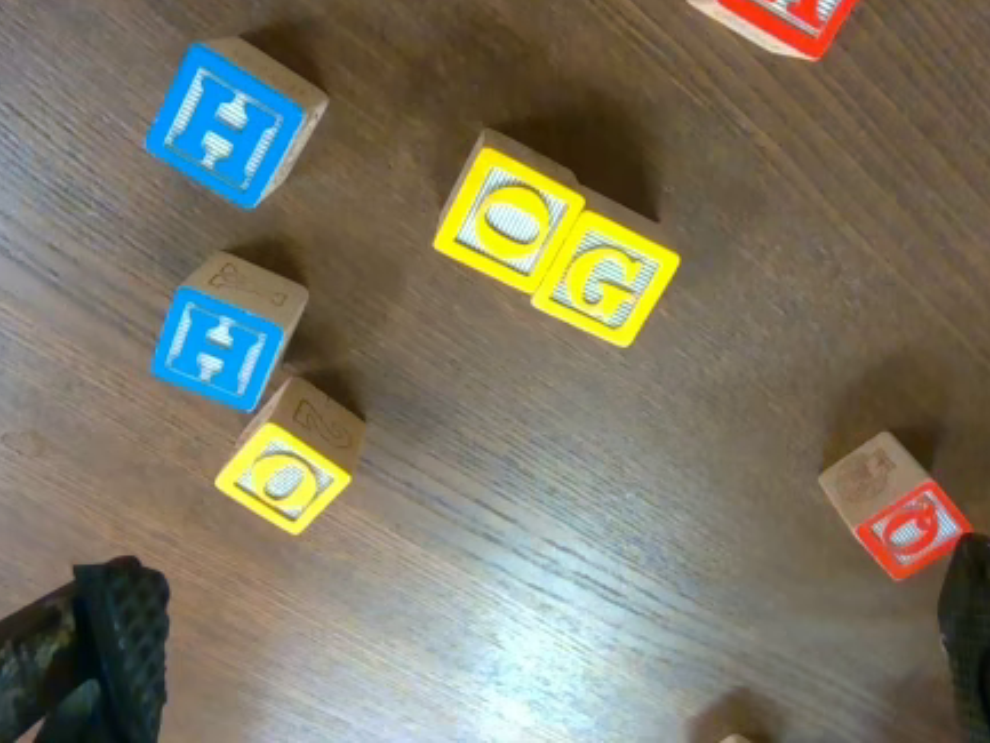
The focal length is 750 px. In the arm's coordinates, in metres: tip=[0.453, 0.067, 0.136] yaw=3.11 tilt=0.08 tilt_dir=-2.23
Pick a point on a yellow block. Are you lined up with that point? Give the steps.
Yellow block: pixel (609, 275)
Spot straight below the gripper: (509, 294)
Gap right in the image ≈ 0.027 m
Gap up in the image ≈ 0.006 m
Image right, in the arm's axes = (cos(yaw), sin(yaw)) = (cos(3.11), sin(3.11)) = (-1.000, 0.032)
Image up, in the arm's axes = (-sin(yaw), cos(yaw)) = (-0.032, -1.000)
Move = gap right × image right + gap up × image up = 0.027 × (-1.000, 0.032) + 0.006 × (-0.032, -1.000) = (-0.027, -0.005) m
Target = tip + move = (0.453, 0.067) + (-0.027, -0.005) = (0.426, 0.062) m
Distance to move = √((-0.027)² + (-0.005)²) = 0.027 m
Lined up (within 0.02 m)? 0.027 ≥ 0.02, so no
